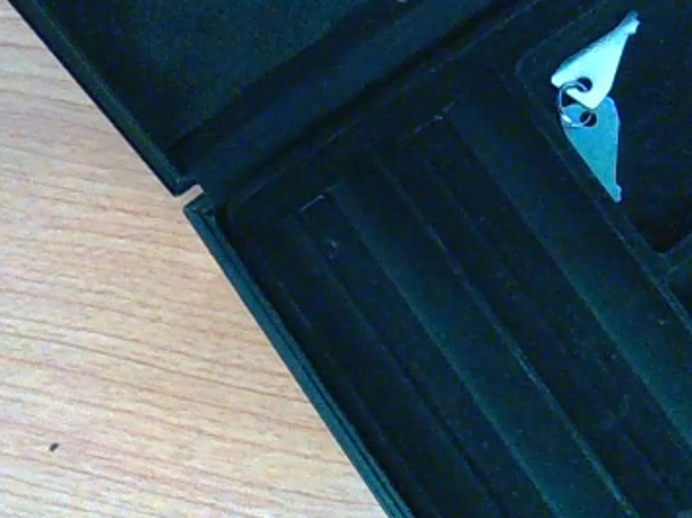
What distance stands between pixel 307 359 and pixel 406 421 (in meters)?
0.03

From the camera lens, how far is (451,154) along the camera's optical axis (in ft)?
0.76

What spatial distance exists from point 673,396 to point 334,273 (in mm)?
103

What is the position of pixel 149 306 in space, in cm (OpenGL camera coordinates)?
(-6.2, -1.5, -23.7)

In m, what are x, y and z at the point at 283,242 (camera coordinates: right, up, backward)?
(-0.019, 0.005, -0.228)

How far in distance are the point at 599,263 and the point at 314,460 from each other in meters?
0.10

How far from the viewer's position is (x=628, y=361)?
0.730 feet

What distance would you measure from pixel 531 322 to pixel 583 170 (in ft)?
0.15

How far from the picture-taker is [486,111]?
23.2cm

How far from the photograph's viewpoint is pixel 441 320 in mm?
226

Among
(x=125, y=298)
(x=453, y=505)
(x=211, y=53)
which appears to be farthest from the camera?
(x=125, y=298)

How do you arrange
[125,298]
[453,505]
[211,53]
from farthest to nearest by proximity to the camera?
[125,298]
[453,505]
[211,53]

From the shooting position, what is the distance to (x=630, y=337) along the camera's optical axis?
22.1 cm

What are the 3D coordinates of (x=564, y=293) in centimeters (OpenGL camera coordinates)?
(6.4, -1.0, -22.6)

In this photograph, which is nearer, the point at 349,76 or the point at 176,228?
the point at 349,76

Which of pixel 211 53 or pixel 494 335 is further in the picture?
pixel 494 335

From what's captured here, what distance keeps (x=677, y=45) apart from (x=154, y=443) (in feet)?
0.67

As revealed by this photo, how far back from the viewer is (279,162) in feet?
0.69

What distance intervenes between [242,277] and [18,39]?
118 millimetres

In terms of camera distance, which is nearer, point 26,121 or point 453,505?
point 453,505

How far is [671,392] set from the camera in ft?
0.72

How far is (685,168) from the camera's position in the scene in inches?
9.29

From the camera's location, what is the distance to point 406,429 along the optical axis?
22.0 centimetres
